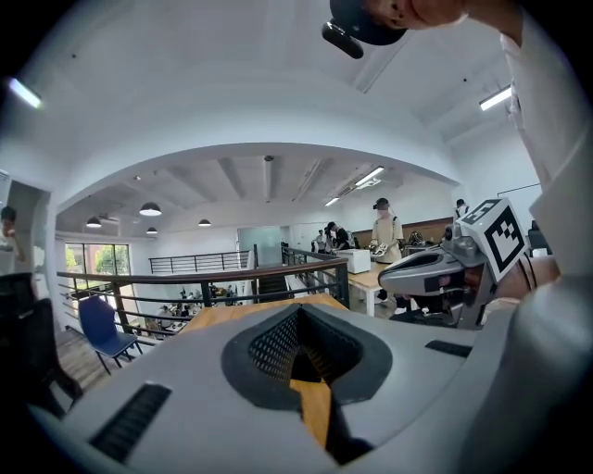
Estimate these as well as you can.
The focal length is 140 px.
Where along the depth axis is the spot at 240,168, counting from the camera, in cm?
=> Around 391.0 cm.
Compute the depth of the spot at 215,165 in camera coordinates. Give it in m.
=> Close to 3.387 m.
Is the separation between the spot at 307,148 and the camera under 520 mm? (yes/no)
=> No.
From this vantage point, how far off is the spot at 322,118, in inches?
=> Around 50.9 in.
